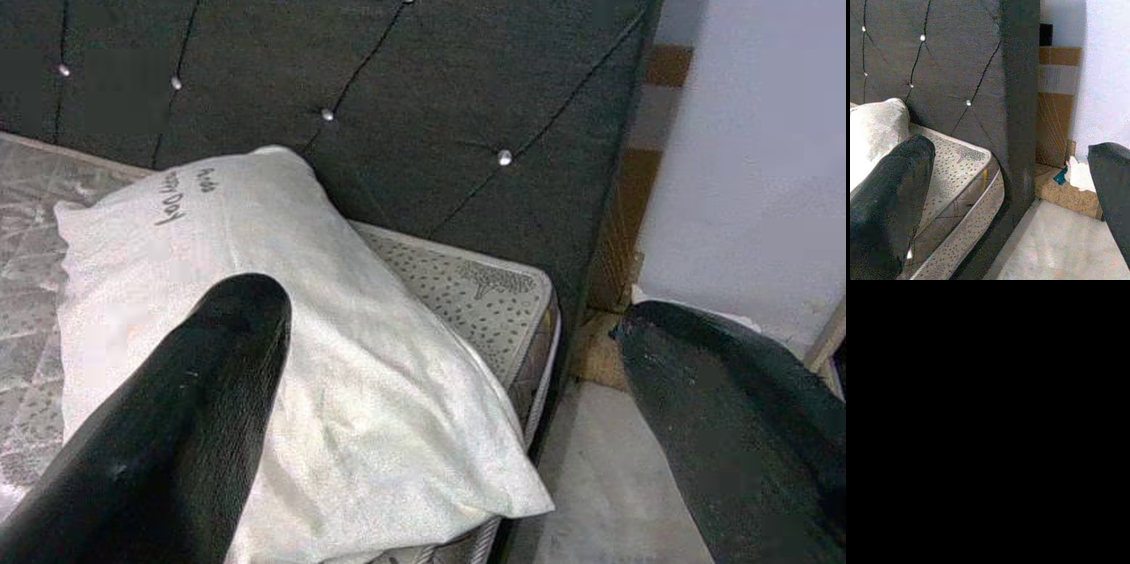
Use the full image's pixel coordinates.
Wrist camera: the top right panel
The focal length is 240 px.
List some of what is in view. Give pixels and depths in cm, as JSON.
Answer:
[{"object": "cardboard box", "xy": [1055, 99], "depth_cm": 92.3}]

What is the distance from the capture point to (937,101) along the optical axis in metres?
0.739

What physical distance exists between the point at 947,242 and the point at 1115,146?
0.548 m

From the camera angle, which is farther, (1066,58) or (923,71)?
(1066,58)

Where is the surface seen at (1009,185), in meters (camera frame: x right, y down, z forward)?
(0.062, 0.145, 0.765)

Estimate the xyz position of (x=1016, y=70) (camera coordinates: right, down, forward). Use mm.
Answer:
(65, -172, 586)

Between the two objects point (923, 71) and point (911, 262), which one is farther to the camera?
point (923, 71)

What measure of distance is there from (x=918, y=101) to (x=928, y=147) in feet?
2.481

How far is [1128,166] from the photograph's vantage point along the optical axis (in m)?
0.075

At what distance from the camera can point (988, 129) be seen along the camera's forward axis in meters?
0.671

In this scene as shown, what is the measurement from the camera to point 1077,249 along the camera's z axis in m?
0.845

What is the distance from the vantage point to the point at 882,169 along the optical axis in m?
0.069

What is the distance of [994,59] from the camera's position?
536 millimetres

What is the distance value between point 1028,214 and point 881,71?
0.774m

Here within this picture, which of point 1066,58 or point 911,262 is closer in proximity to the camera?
point 911,262

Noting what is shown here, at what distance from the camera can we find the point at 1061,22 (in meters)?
0.829

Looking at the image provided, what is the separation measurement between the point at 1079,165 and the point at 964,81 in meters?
0.650

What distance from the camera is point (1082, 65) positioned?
85.7 centimetres
